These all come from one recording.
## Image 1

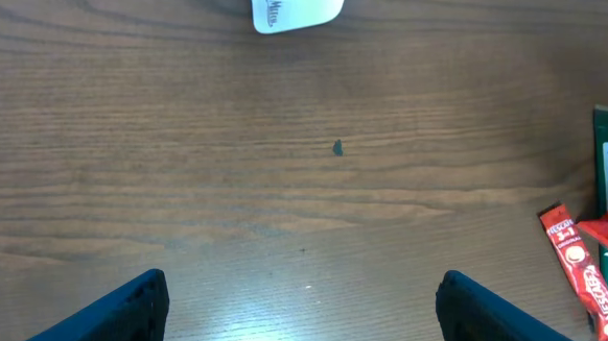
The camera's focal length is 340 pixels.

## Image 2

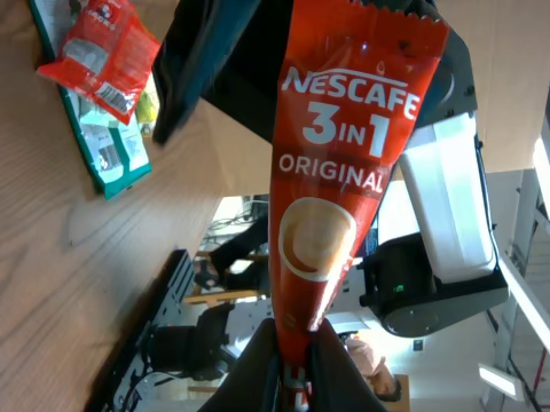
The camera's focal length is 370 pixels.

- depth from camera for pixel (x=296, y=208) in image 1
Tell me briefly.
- I'd say 33.0cm.
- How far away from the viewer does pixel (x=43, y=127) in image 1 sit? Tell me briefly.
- Depth: 30.0cm.
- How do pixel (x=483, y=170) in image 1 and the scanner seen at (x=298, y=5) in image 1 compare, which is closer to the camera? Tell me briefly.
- It looks like the scanner seen at (x=298, y=5) in image 1 is nearer.
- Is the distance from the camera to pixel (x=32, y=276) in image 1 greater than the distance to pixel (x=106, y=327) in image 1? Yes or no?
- Yes.
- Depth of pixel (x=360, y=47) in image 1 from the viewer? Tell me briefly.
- It's 35.3cm away.
